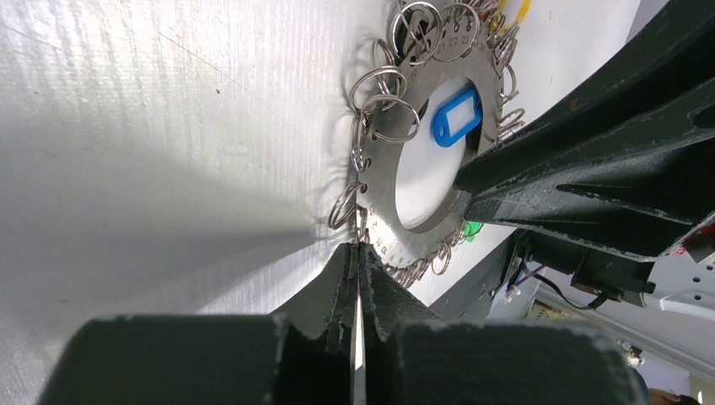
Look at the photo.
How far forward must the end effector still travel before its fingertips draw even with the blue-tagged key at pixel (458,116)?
roughly 0.080 m
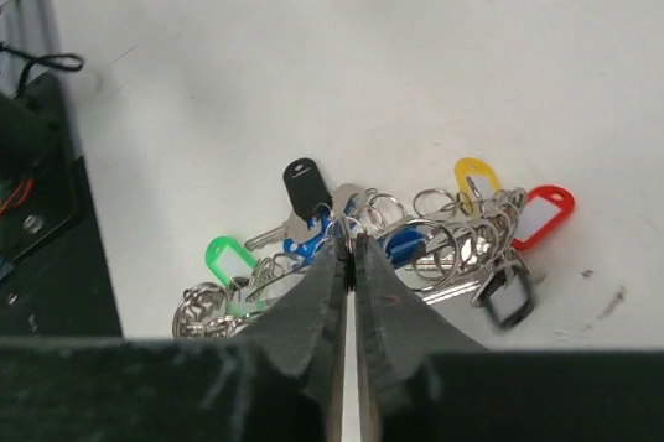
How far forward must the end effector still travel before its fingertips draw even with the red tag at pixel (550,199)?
roughly 0.075 m
